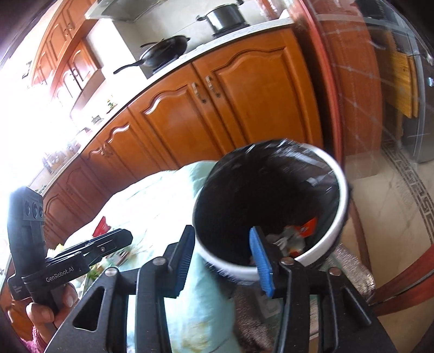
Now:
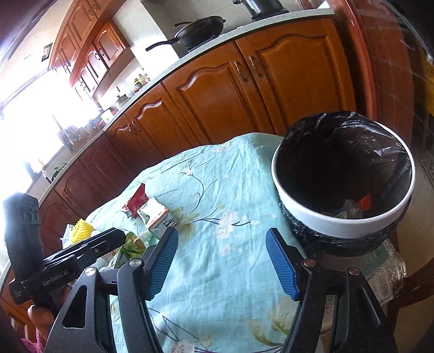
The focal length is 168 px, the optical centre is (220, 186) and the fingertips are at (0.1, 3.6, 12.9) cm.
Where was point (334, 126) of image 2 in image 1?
[266, 156]
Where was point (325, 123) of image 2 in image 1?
[255, 154]
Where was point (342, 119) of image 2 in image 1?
[272, 148]
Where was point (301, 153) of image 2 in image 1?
[230, 186]
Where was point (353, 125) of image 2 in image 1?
[285, 153]
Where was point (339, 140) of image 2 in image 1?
[273, 169]
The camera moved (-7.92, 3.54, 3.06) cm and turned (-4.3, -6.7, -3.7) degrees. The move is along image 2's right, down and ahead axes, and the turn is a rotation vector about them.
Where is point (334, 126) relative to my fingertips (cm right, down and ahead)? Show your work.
In image 1: (266, 156)
Lens distortion: too large to triangulate
Depth by eye ≈ 21.5 cm
Right of the camera ≈ 18.7 cm
Down from the camera ≈ -9.8 cm
From the fingertips = (right, down, depth) − fingertips = (18.7, -9.8, 21.5) − (0.1, 3.6, 12.9) = (18.6, -13.4, 8.6) cm
Is that point where the fingertips would close? no
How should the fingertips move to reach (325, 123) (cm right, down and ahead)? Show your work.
In image 1: (255, 154)
Lens distortion: too large to triangulate
Depth by eye ≈ 21.7 cm
Right of the camera ≈ 17.0 cm
Down from the camera ≈ -10.2 cm
From the fingertips = (right, down, depth) − fingertips = (17.0, -10.2, 21.7) − (0.1, 3.6, 12.9) = (16.9, -13.8, 8.8) cm
Is that point where the fingertips would close? no
